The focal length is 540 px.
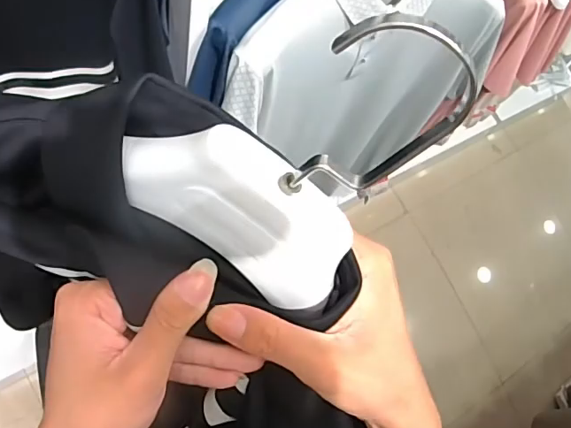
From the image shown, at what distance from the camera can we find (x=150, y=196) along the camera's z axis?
24.5 cm

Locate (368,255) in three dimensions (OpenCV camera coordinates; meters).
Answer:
(0.041, 0.019, 0.263)

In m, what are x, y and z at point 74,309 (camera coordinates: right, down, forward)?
(-0.091, 0.041, 0.220)

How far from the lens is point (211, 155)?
0.713 ft

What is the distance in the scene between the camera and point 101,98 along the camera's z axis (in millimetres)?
228

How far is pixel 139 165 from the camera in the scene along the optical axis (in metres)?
0.237

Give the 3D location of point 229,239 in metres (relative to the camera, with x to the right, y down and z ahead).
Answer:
(-0.026, 0.012, 0.252)

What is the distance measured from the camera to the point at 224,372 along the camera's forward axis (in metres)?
0.248

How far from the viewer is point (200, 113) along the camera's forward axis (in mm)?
250

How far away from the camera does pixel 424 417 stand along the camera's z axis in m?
0.258

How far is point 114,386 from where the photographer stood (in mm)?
218

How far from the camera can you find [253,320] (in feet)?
0.782
